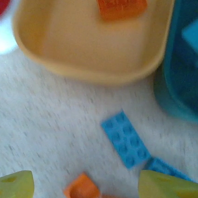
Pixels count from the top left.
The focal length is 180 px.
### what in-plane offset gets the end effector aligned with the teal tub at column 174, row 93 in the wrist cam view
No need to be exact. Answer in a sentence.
Aiming the tool tip at the teal tub at column 174, row 93 without moving forward requires 8 cm right and 1 cm up.

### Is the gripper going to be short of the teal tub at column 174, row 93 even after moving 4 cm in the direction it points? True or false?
True

